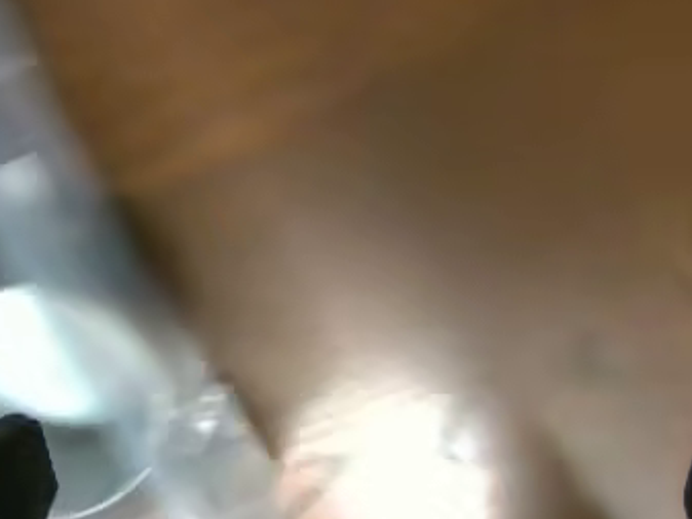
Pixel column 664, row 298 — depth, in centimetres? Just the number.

36.5

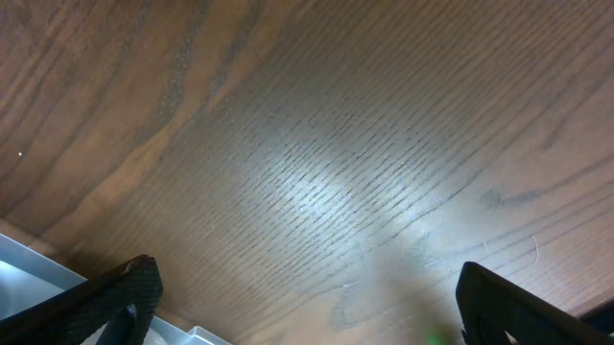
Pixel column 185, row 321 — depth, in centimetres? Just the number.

27.3

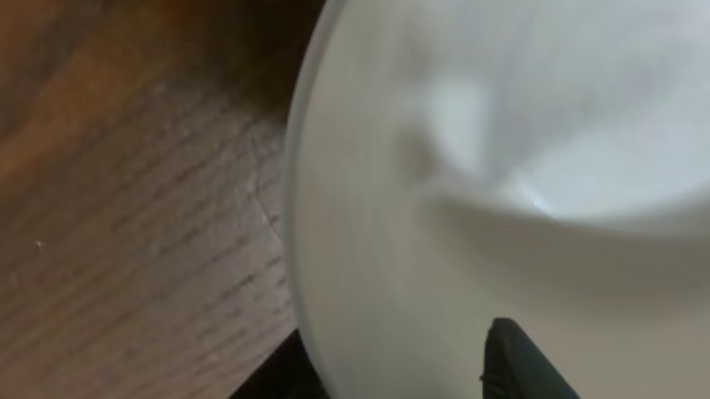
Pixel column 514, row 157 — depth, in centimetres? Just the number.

10.9

